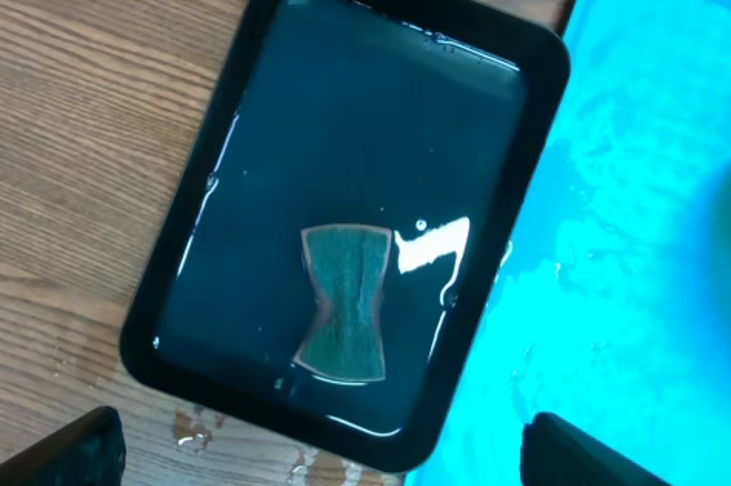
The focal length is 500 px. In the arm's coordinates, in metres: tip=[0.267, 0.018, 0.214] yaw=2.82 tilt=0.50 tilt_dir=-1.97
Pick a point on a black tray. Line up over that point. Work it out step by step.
Black tray: pixel (185, 272)
Going straight down, the gripper lands at: (308, 326)
Offset right in the image ~ -0.077 m
Offset up in the image ~ 0.032 m
Image right, in the arm's axes = (cos(yaw), sin(yaw)) = (cos(2.82), sin(2.82)) = (-0.949, 0.316)
Image up, in the arm's axes = (-sin(yaw), cos(yaw)) = (-0.316, -0.949)
Move = offset right * image right + offset up * image up = -0.077 * (-0.949, 0.316) + 0.032 * (-0.316, -0.949) = (0.063, -0.055) m
Target = tip + move = (0.267, 0.018) + (0.063, -0.055) = (0.330, -0.037) m
Distance to move = sqrt(0.063**2 + (-0.055)**2) = 0.084 m
Lined up before moving (within 0.02 m)? 0.084 >= 0.02, so no
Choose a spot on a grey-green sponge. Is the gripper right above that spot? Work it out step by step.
Grey-green sponge: pixel (347, 302)
Going straight down, the gripper lands at: (308, 326)
Offset right in the image ~ 0.022 m
Offset up in the image ~ 0.016 m
Image right, in the arm's axes = (cos(yaw), sin(yaw)) = (cos(2.82), sin(2.82)) = (-0.949, 0.316)
Image up, in the arm's axes = (-sin(yaw), cos(yaw)) = (-0.316, -0.949)
Move = offset right * image right + offset up * image up = 0.022 * (-0.949, 0.316) + 0.016 * (-0.316, -0.949) = (-0.026, -0.008) m
Target = tip + move = (0.267, 0.018) + (-0.026, -0.008) = (0.241, 0.010) m
Distance to move = sqrt((-0.026)**2 + (-0.008)**2) = 0.027 m
Lined up (within 0.02 m)? 0.027 >= 0.02, so no
